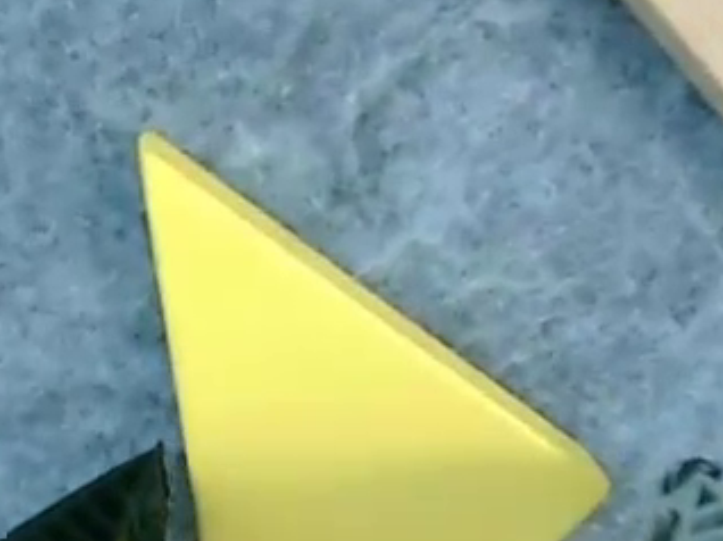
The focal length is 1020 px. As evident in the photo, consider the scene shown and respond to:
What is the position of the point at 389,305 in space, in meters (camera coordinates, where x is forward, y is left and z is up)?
(0.120, -0.003, -0.004)

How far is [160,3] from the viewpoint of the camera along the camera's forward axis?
10.0cm

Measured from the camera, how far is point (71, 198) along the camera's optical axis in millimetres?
107

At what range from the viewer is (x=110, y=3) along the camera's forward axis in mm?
99

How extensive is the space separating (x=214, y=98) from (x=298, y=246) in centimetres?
1.9

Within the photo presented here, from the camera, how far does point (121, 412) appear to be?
4.73 inches

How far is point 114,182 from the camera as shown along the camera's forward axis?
0.107 metres

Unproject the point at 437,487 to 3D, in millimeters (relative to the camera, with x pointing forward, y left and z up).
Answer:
(124, -9, -26)

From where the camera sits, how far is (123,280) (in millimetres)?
112

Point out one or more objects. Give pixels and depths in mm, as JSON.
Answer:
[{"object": "yellow triangle", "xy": [339, 467], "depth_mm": 120}]

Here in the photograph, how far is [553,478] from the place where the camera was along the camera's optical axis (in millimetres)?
125

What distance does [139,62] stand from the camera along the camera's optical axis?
102 mm

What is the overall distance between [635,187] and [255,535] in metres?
0.059

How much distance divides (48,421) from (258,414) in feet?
0.085
